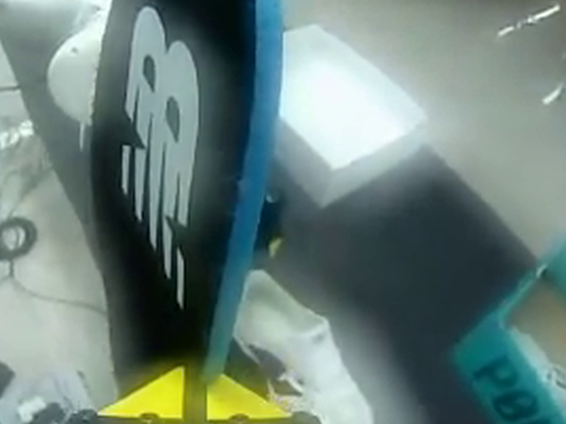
The actual distance between the surface at [467, 416] and the surface at [315, 226] is close to 0.42m.
Out of the surface at [480, 150] and the surface at [467, 416], closest to the camera is the surface at [467, 416].
The estimated distance from the surface at [5, 228] to the surface at [36, 344] is 0.53m.
The range from the camera to the surface at [322, 290] is 0.72m.
Between the surface at [36, 344] and the surface at [315, 226], the one lying at greater depth is the surface at [36, 344].
The camera is separated from the surface at [5, 228] by 1.52m.
From where the picture was taken, the surface at [510, 108] is about 2.39m away.
The straight-line distance between the surface at [322, 290] and the surface at [510, 108] is 2.26m.
